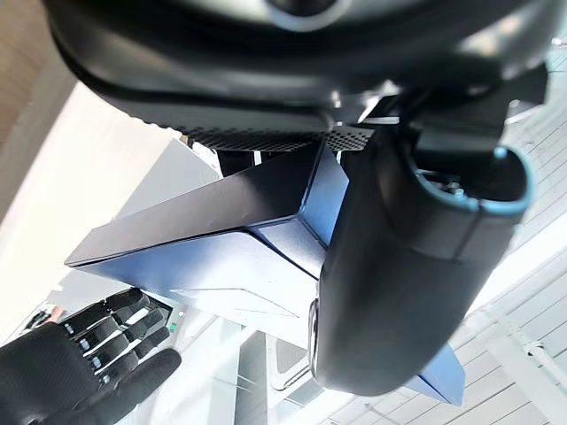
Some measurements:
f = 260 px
Range to the folder located at (221, 258)?
Answer:
Around 0.106 m
From where the camera sits, does the spot at pixel (376, 354) lie nearer than the spot at pixel (192, 235)? Write 1 for yes and 0 for no.
Answer:
1
How far is the spot at pixel (252, 218) away from the folder located at (221, 258)?
Answer:
Around 0.033 m
